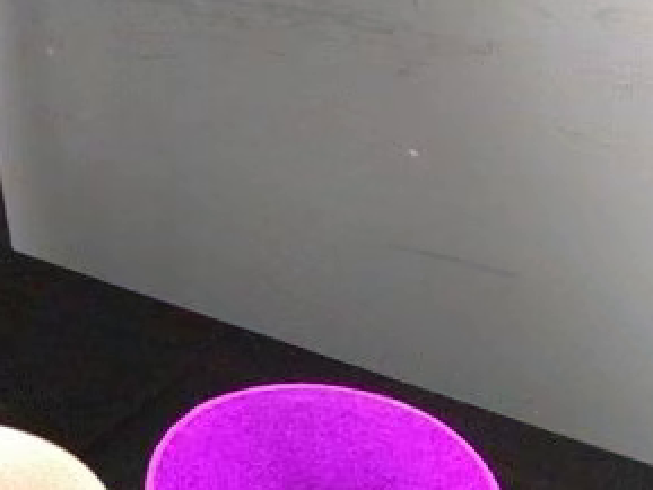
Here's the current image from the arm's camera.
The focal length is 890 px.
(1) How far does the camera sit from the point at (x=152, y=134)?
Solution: 88.5 cm
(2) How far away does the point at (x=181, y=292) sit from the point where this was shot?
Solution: 93.8 cm
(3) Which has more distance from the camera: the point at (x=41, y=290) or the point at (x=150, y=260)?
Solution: the point at (x=150, y=260)
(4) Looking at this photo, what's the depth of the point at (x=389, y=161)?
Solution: 78.8 cm
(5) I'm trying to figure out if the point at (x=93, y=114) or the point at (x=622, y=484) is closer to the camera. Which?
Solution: the point at (x=622, y=484)
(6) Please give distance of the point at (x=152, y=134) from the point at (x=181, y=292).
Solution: 17.2 cm
